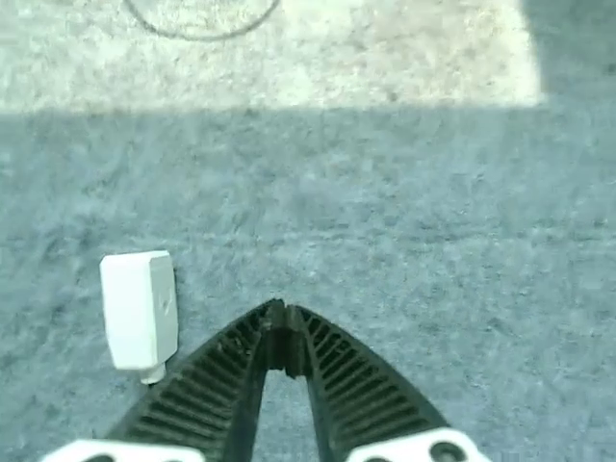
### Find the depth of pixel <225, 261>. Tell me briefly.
Roughly 0.207m.

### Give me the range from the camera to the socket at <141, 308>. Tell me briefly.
Maybe 0.179m.

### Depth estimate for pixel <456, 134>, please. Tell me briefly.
About 0.219m from the camera.

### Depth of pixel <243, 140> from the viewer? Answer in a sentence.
Its depth is about 0.218m.

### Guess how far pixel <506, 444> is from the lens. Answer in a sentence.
The camera is 0.194m from pixel <506, 444>.

